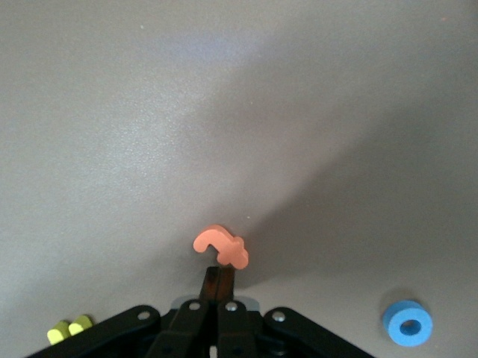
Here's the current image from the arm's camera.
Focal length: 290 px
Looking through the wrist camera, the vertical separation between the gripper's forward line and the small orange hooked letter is twenty-three millimetres up.
